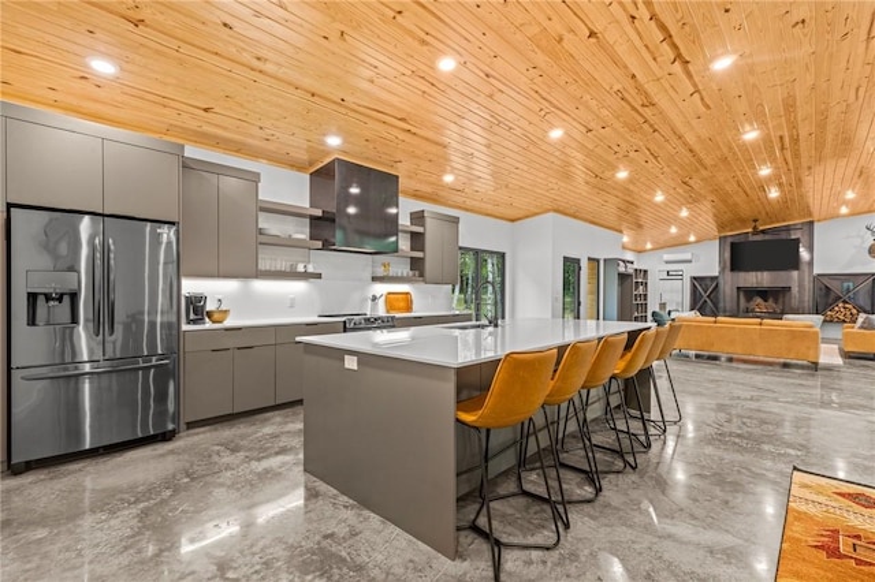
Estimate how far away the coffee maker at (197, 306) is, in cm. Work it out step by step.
Edge pixels: (196, 292), (196, 324)
Real size ≈ 31.7 cm
Size in the image = 324 − 292 = 32 px
Focal length ≈ 410 px
Distance = focal length × real size / size in the image = 410 × 31.7 / 32 = 406.2 cm
